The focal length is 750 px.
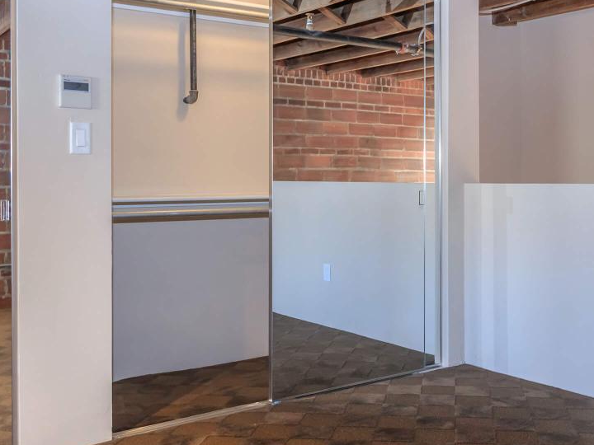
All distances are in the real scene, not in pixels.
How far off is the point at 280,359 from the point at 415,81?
1782 mm

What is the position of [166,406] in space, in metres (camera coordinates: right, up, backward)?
(-0.60, -0.86, -3.60)

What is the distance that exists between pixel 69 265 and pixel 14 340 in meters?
0.36

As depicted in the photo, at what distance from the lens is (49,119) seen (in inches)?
124

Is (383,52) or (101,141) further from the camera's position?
(383,52)

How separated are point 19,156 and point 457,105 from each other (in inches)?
99.7

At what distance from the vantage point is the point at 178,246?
3.60m

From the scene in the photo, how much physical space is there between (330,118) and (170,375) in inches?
61.0

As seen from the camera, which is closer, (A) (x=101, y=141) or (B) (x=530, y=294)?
(A) (x=101, y=141)

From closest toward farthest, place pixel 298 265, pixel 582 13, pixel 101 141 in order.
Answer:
pixel 101 141 < pixel 298 265 < pixel 582 13

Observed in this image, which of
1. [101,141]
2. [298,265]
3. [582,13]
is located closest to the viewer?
[101,141]

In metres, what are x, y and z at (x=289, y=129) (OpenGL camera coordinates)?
(-0.03, 0.48, -3.86)

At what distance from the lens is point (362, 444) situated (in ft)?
10.6

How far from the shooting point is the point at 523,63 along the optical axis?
581 cm

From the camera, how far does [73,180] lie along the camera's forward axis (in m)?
3.21

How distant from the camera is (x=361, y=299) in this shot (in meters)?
4.46

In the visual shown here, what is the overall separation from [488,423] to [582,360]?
769 mm

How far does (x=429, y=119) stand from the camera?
440cm

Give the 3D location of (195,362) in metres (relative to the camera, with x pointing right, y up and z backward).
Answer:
(-0.49, -0.68, -3.73)

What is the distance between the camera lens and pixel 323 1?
3.95 meters

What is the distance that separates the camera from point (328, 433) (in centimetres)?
339

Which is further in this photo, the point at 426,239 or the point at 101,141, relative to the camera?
the point at 426,239

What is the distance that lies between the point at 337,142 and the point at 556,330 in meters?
1.58
